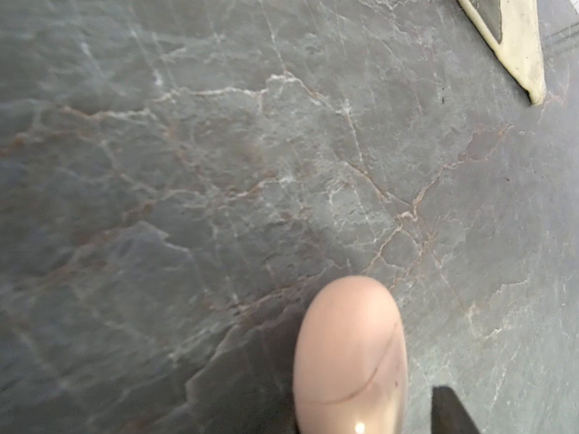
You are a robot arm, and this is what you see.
depth of the point at x=118, y=407
(in mm)
Answer:
Roughly 79 millimeters.
Which is nearest the camera out of the point at x=155, y=9 and the point at x=503, y=276?
Answer:
The point at x=155, y=9.
Estimate how far the point at x=118, y=407 lies from the point at x=86, y=221 in the physical scene. (in mm)
Answer:
Roughly 38 millimeters.
The point at x=322, y=105 is further than the point at x=152, y=79 by how much in mm?
Answer:
Roughly 28 millimeters.
